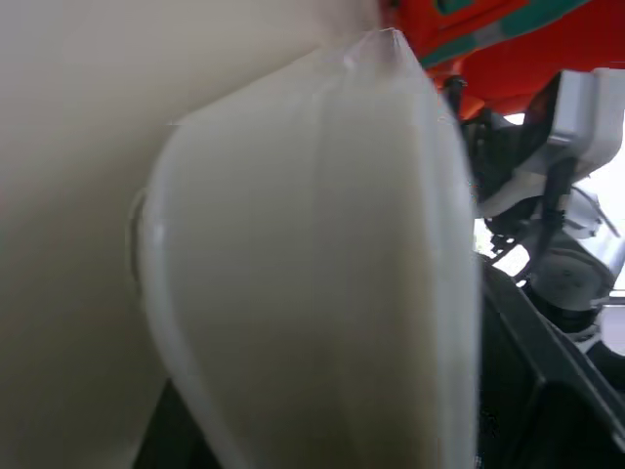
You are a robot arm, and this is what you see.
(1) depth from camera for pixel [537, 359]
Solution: 6.0cm
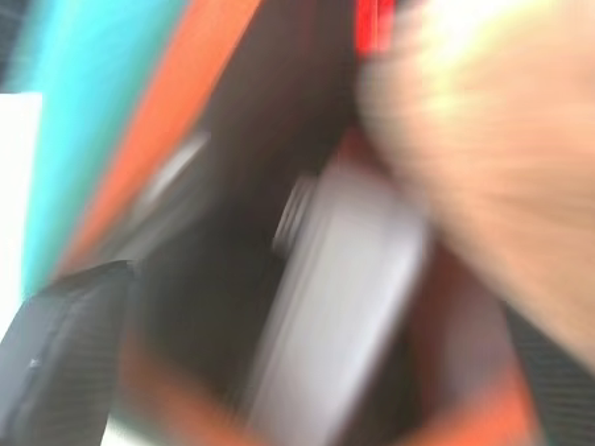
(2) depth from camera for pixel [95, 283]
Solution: 8.1cm
